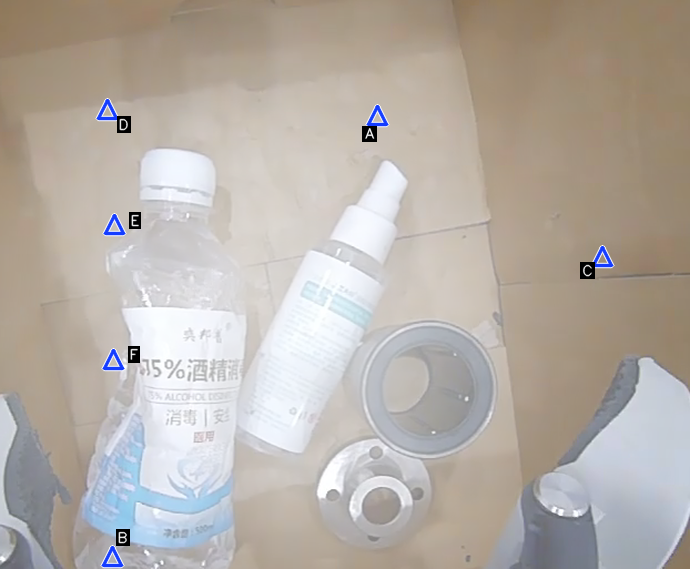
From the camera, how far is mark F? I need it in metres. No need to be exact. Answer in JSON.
{"estimate_m": 0.26}

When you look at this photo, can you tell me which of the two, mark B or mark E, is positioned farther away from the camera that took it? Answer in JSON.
{"estimate": "mark E"}

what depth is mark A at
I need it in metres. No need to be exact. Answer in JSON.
{"estimate_m": 0.28}

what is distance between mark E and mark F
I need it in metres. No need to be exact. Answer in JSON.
{"estimate_m": 0.07}

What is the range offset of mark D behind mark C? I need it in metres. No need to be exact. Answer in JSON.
{"estimate_m": 0.07}

